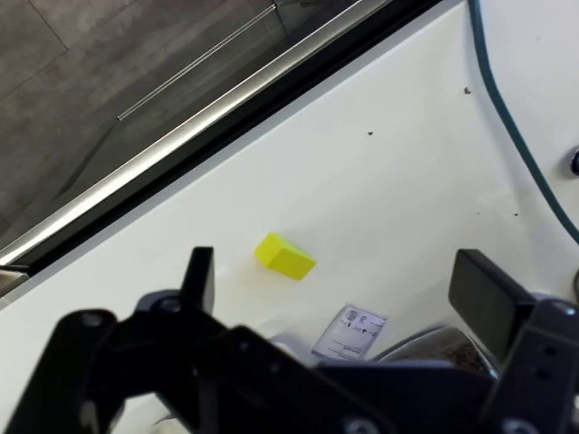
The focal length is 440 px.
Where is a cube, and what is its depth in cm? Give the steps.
Pixel: (281, 257)
Edges: (275, 271), (293, 245)
Size in the image = √((293 − 275)² + (271 − 245)²) = 32 px
Actual size ≈ 3.2 cm
Distance = focal length × actual size / size in the image = 440 × 3.2 / 32 = 44.0 cm
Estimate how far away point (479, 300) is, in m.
0.14
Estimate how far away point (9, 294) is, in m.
0.47
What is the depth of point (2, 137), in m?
1.19
